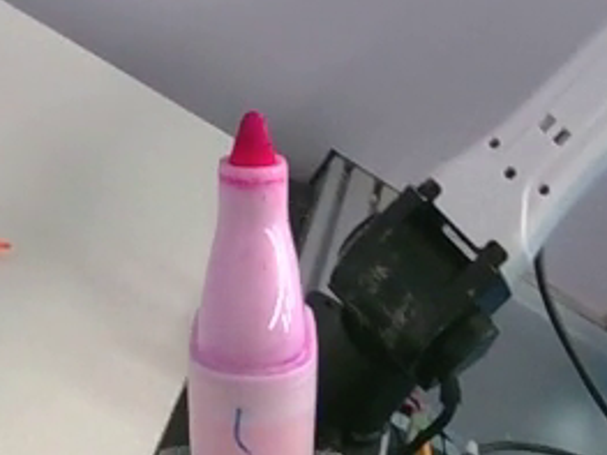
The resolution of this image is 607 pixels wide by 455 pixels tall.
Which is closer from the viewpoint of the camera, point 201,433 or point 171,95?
point 201,433

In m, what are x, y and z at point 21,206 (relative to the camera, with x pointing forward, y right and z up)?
(0.595, -0.169, 0.012)

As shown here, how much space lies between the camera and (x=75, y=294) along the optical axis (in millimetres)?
560

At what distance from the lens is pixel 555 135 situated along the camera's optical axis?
0.503 m

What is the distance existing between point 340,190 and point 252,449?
688mm

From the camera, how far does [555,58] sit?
78.1 cm

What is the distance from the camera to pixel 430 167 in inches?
32.79

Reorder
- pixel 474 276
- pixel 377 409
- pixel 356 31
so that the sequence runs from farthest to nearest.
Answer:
pixel 356 31
pixel 377 409
pixel 474 276

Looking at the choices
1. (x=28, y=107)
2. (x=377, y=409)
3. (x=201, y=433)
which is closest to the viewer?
(x=201, y=433)

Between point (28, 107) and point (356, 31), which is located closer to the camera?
point (28, 107)

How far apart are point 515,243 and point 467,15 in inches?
12.75

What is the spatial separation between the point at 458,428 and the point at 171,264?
0.710ft

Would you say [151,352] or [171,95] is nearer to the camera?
[151,352]

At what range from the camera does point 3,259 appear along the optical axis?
55.2cm

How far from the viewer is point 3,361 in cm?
49.4

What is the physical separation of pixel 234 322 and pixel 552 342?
73.6 centimetres

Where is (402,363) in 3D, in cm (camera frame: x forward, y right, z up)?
(51.2, 5.1, -7.1)

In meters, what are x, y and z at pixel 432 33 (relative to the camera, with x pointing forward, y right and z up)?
(0.786, 0.098, 0.145)

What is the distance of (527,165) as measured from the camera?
0.503m

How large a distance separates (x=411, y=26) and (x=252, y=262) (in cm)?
70.0

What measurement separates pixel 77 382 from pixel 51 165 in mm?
185

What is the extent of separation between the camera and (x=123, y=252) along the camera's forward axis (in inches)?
24.15

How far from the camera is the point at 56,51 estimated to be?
75.4 cm
